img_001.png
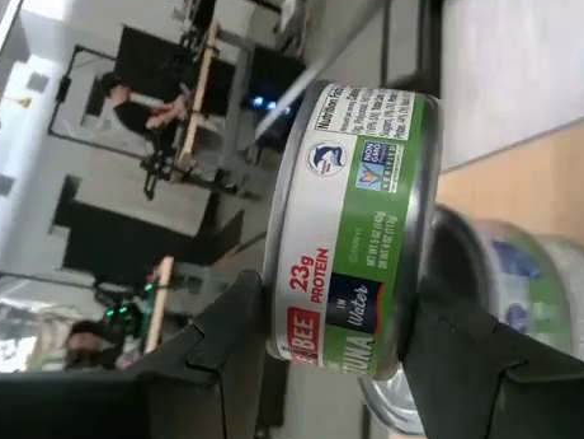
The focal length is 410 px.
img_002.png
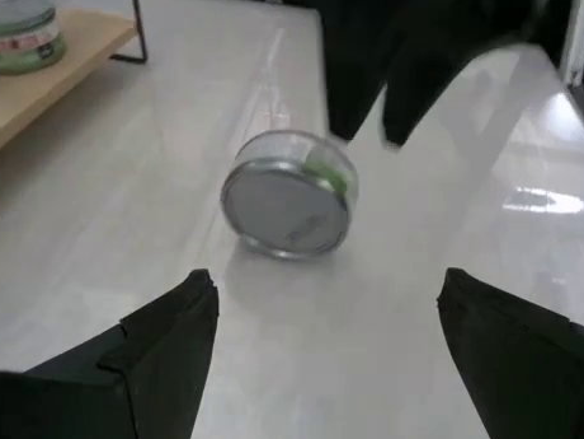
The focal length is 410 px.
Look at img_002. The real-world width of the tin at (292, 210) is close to 3.1 in.
